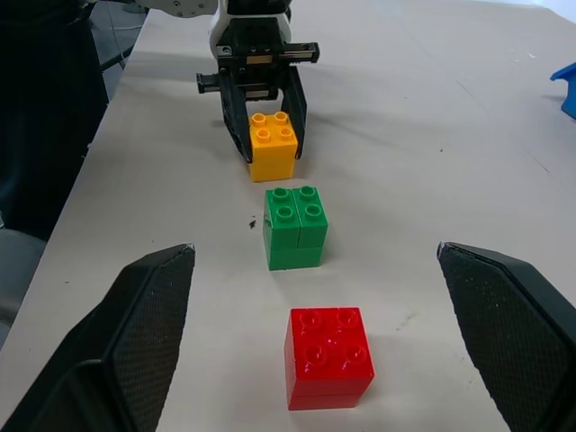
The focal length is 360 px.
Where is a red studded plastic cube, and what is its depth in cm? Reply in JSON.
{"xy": [327, 351], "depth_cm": 14.5}
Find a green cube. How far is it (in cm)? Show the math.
Position in the image: (307, 197)
Opposite edges: (308, 186), (314, 247)
Apparent size = √((314 - 308)² + (247 - 186)²) = 61 px
Physical size ≈ 3.6 cm
Distance = focal length · physical size / apparent size = 360 · 3.6 / 61 = 21.2 cm
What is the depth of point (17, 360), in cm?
16.5
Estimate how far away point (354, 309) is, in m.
0.159
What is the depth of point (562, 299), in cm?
6.7
